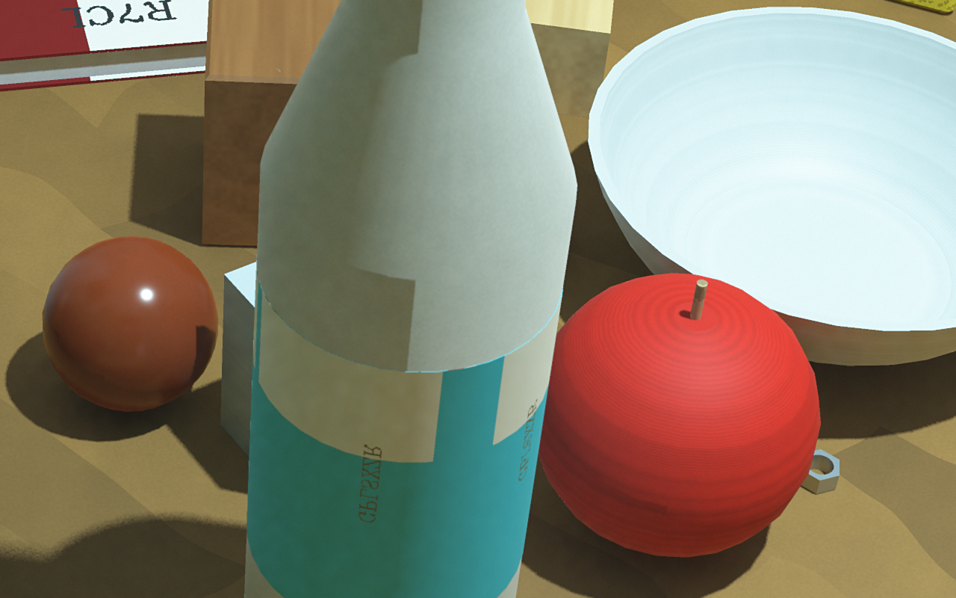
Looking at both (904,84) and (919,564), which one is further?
(904,84)

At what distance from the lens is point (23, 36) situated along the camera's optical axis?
0.68 m

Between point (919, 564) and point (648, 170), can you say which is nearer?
point (919, 564)

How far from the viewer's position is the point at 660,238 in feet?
2.10

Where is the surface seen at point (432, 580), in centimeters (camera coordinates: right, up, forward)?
(-0.9, -5.7, 48.0)

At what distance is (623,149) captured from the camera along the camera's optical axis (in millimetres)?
640

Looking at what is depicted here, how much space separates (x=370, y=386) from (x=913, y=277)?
248 millimetres

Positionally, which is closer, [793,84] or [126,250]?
[126,250]

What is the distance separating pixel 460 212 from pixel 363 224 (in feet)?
0.06

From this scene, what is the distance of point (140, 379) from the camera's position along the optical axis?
1.847 ft

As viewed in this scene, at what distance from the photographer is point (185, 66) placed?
69.3 cm

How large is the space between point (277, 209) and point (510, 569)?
0.11m

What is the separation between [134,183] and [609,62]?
0.506 ft

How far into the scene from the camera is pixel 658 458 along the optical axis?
1.728 feet

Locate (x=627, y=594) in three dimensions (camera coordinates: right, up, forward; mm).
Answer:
(35, -70, 557)

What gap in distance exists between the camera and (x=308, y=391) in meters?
0.45

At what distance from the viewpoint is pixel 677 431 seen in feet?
1.72

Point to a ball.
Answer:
(130, 324)
